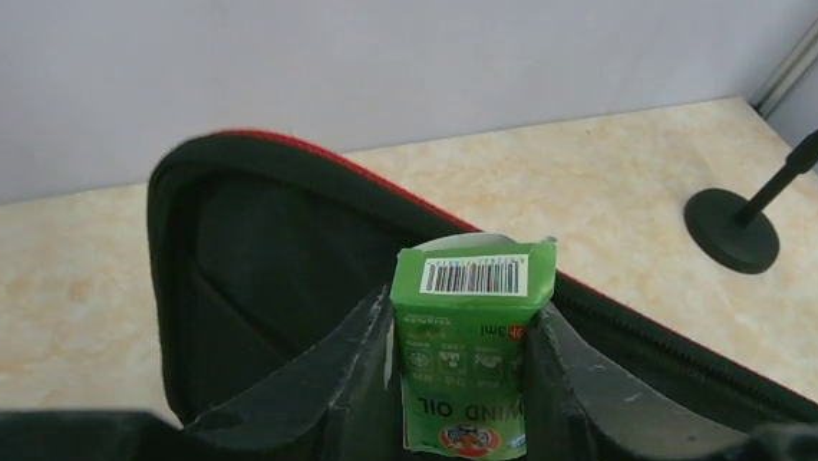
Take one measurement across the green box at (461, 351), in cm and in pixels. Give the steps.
Actual size: about 5.1 cm
Edges: (444, 455), (481, 233)
Size in pixels = sqrt((481 - 444)^2 + (455 - 233)^2) = 225 px
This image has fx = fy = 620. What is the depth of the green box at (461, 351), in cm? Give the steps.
Distance = focal length * actual size / size in pixels = 620 * 5.1 / 225 = 14.1 cm
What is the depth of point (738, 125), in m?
0.836
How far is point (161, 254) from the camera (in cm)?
18.1
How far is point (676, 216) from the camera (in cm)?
67.7
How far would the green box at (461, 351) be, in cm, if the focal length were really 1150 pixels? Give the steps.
Distance = focal length * actual size / size in pixels = 1150 * 5.1 / 225 = 26.1 cm
